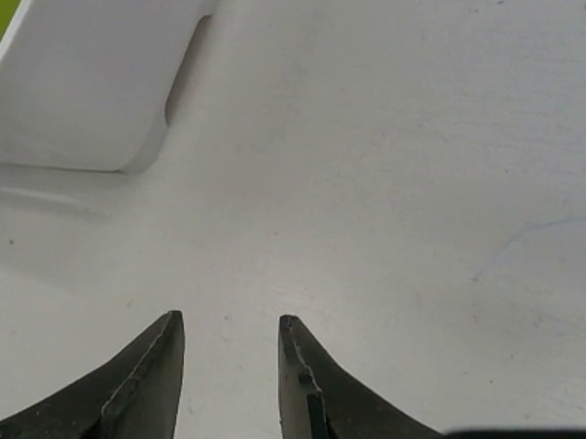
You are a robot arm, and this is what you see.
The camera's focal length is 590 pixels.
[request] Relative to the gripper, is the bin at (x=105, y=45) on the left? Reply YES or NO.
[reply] YES
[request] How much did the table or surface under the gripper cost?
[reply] I can't tell what the surface cost from a photo.
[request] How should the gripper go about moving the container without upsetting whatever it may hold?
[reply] Grip it gently by the rim or wall and keep it level while moving it slowly.
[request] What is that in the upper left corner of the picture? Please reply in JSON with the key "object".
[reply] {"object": "white plastic container"}
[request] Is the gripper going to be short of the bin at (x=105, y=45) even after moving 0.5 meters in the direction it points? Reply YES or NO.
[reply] NO
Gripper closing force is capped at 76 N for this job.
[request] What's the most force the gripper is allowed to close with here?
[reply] The closing force is capped at 76 N.
